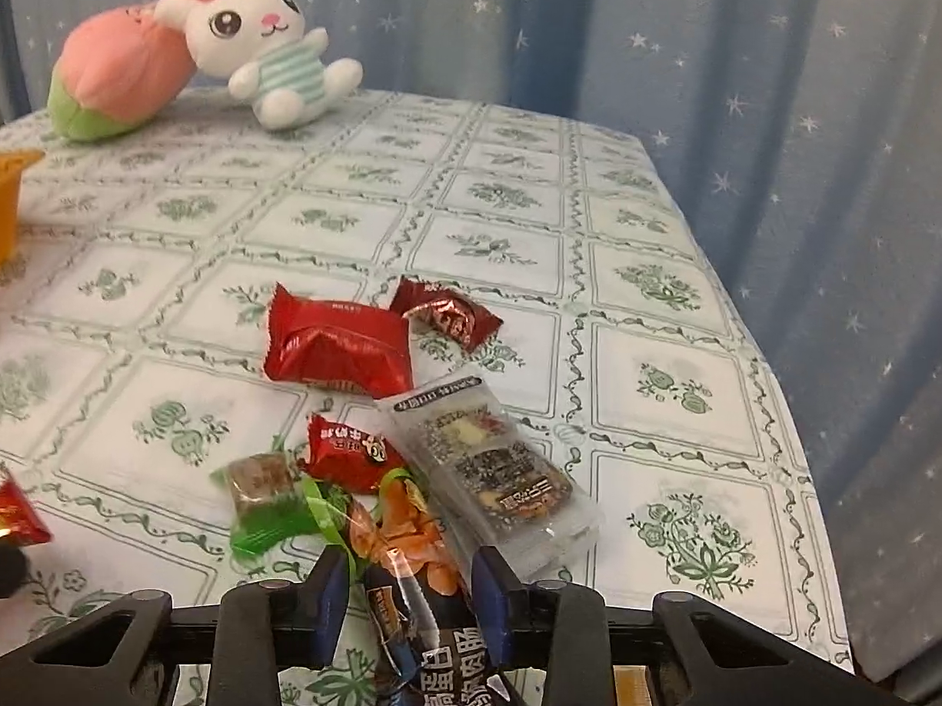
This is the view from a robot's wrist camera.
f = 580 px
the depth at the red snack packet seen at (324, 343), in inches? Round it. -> The red snack packet seen at (324, 343) appears at a camera distance of 9 in.
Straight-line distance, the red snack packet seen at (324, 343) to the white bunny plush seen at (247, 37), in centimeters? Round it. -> The segment joining the red snack packet seen at (324, 343) and the white bunny plush seen at (247, 37) has a length of 37 cm.
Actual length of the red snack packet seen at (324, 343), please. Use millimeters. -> End to end, the red snack packet seen at (324, 343) spans about 57 mm.
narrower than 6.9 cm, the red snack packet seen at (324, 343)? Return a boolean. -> True
